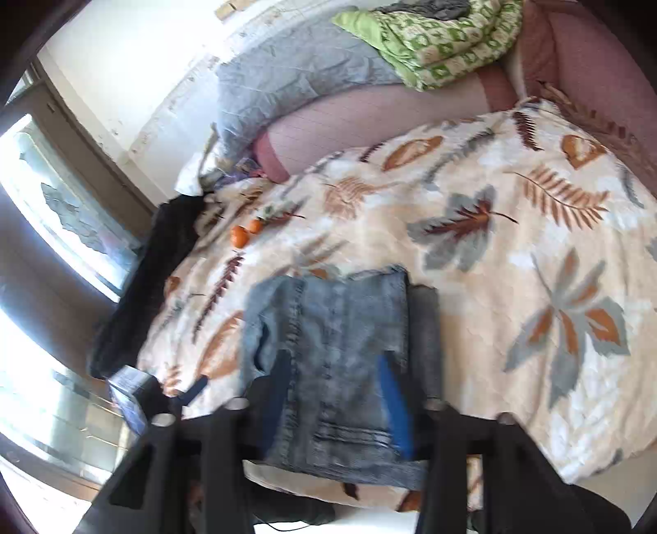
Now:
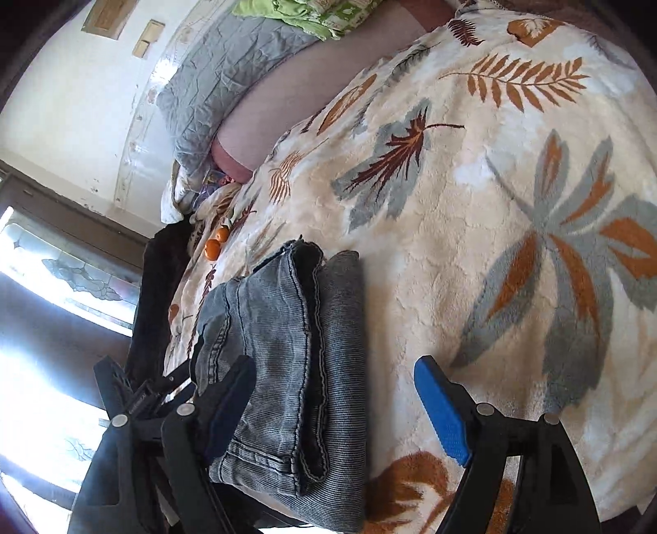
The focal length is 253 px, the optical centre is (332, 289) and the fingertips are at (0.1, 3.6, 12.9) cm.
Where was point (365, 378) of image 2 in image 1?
[442, 375]
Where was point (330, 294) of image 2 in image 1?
[422, 313]
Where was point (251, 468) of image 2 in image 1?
[347, 446]
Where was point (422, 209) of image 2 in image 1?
[486, 273]
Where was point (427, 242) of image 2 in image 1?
[489, 296]
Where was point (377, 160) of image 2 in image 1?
[449, 222]
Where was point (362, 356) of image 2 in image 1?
[442, 360]
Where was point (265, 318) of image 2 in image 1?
[361, 318]
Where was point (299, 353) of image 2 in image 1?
[397, 351]
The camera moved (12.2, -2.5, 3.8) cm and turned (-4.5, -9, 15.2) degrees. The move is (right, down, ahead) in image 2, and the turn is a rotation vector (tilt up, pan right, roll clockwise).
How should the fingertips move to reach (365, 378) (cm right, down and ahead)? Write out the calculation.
In image 1: (442, 375)
Lens distortion: too large to triangulate
Depth ≈ 14.9 cm
Right of the camera ≈ 2.0 cm
Down from the camera ≈ 5.5 cm
From the fingertips = (right, down, depth) - fingertips = (2.0, 5.5, 14.9) - (0.1, 3.6, 12.9) = (1.9, 1.9, 2.0) cm
Between the fingers? no
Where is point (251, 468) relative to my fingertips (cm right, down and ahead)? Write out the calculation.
In image 1: (347, 446)
Lens distortion: too large to triangulate
Depth ≈ 13.5 cm
Right of the camera ≈ -5.6 cm
Down from the camera ≈ 12.3 cm
From the fingertips = (right, down, depth) - fingertips = (-5.6, 12.3, 13.5) - (0.1, 3.6, 12.9) = (-5.7, 8.7, 0.6) cm
Between the fingers? no
